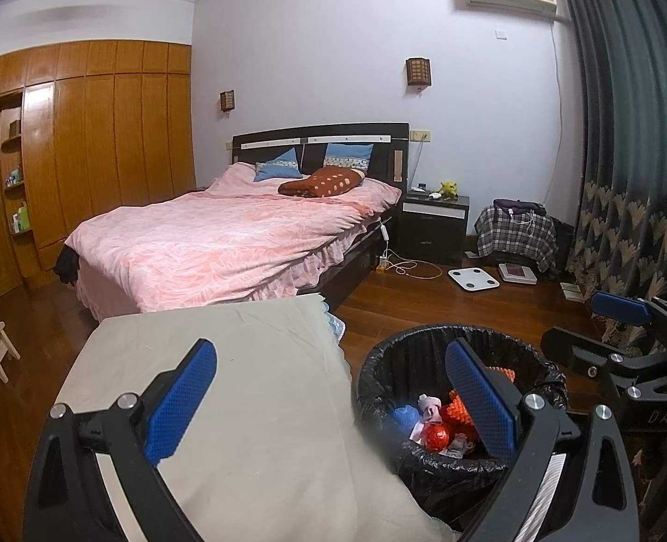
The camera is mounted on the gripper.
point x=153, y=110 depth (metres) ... 2.55
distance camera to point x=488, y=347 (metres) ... 0.48
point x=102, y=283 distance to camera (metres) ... 0.94
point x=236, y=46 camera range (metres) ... 2.42
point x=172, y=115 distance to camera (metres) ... 2.84
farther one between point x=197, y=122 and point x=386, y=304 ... point x=197, y=122
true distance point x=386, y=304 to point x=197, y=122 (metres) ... 3.34
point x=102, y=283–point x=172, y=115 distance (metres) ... 2.97
